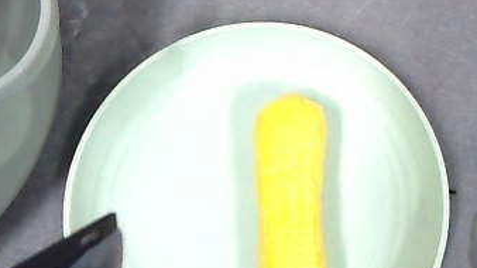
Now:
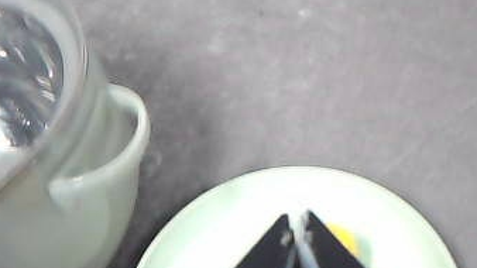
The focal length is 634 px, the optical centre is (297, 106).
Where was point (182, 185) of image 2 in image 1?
[117, 42]
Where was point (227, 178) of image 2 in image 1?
[170, 38]
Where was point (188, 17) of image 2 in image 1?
out of view
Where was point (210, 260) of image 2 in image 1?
[160, 135]
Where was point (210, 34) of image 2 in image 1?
out of view
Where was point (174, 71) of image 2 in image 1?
out of view
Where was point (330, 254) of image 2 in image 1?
on the gripper
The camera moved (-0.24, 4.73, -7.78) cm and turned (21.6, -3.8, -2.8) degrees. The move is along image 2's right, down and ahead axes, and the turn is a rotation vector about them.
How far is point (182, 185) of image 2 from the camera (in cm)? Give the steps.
Same point in image 1: (117, 42)
Lens distortion: small
With the camera's turn undone = (117, 42) rotated by (-21.6, 3.8, 2.8) degrees = (155, 277)
Parallax in y = 277 - 185 = 92 px
Pixels from centre = 277 - 106 = 171 px
Depth = (focal length × move down - pixels from centre × move ahead) / parallax = (634 × 4.73 - 171 × (-7.78)) / 92 = (2998.82 - (-1330.38)) / 92 = 4329.2 / 92 = 47.1 cm
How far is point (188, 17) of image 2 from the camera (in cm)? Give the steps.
Same point in image 1: out of view, so can't triangulate
Depth ≈ 59.6 cm
